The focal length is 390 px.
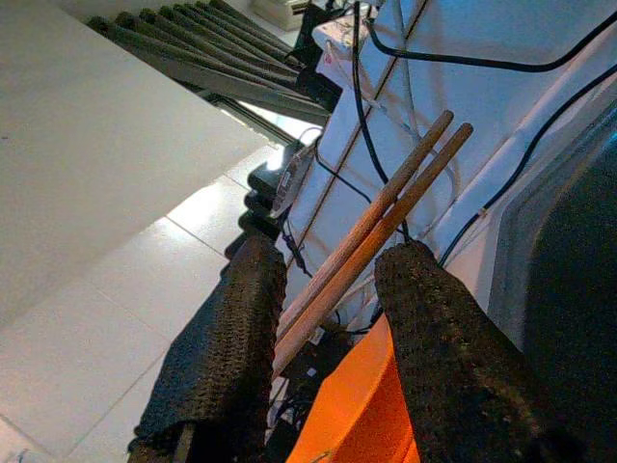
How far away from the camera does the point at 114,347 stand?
2.742 feet

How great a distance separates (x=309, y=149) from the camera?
54.4 cm

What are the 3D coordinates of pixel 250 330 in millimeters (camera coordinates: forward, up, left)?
(67, -18, 10)

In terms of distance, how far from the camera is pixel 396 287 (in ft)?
0.30

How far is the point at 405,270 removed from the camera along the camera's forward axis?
3.57 inches

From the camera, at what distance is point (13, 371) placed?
757 millimetres

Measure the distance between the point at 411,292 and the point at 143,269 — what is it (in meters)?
0.98

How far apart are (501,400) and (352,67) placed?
44.2cm

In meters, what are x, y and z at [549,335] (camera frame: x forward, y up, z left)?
(0.275, -0.079, -0.175)

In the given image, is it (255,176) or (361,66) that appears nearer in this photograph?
(361,66)

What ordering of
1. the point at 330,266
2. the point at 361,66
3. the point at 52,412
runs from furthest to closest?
the point at 52,412
the point at 361,66
the point at 330,266

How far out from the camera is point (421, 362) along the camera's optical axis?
0.07 metres

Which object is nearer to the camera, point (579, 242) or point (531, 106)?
point (579, 242)

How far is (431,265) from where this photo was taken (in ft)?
0.30

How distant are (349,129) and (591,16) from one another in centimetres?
26.2

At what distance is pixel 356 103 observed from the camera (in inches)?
18.54

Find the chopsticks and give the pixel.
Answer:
[385, 206]

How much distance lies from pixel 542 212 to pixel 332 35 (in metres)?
0.31
